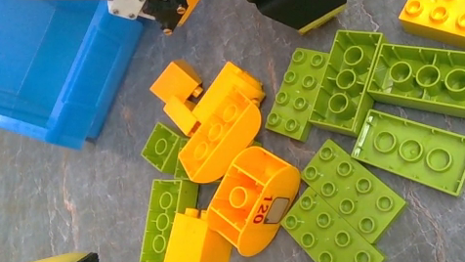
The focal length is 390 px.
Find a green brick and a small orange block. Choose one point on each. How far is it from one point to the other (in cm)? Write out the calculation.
Green brick: pixel (434, 156), depth ~ 21.4 cm
Small orange block: pixel (199, 252), depth ~ 25.0 cm
Gap across the image ~ 15.3 cm
Depth gap = 25.0 - 21.4 = 3.6 cm
Straight-line distance = sqrt(gap across the image**2 + depth gap**2) = sqrt(15.3**2 + 3.6**2) = 15.7 cm
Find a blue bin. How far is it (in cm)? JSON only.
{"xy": [51, 59], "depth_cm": 48.3}
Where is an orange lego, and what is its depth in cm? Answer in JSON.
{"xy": [450, 11], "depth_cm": 21.9}
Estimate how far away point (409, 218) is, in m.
0.22
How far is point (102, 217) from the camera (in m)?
0.36
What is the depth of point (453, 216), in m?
0.21
